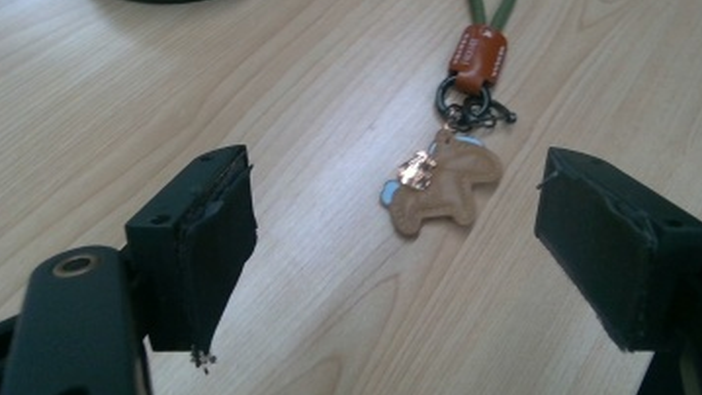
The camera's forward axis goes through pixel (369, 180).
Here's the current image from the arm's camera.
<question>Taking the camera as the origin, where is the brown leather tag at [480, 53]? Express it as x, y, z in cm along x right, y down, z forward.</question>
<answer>(5.7, -6.5, 21.9)</answer>
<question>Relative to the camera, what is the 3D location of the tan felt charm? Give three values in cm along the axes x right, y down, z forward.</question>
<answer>(4.5, -0.7, 19.6)</answer>
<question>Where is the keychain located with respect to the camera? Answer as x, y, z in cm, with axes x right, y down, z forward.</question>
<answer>(2.8, 0.5, 19.2)</answer>
